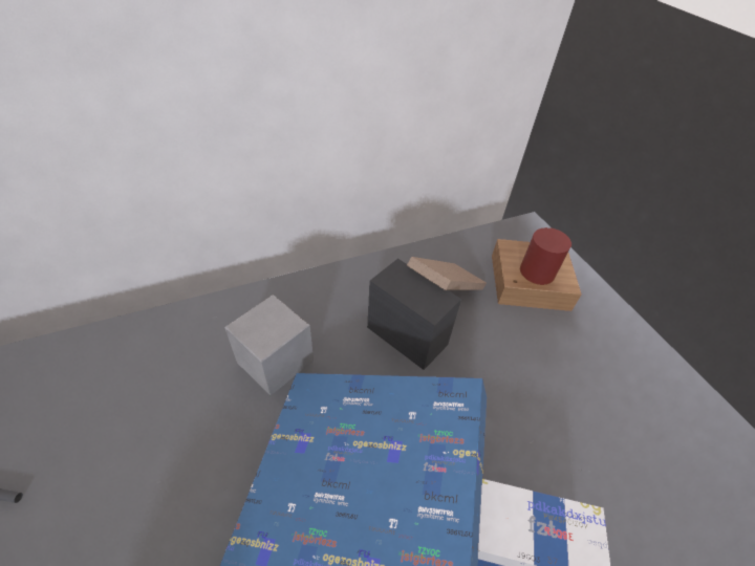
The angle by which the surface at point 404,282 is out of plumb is 90 deg.
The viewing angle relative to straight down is 42 deg.
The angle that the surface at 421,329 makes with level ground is 90 deg.
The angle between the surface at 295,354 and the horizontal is 90 deg.
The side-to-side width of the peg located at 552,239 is 3.5 centimeters.
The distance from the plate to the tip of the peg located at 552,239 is 4.3 centimeters.
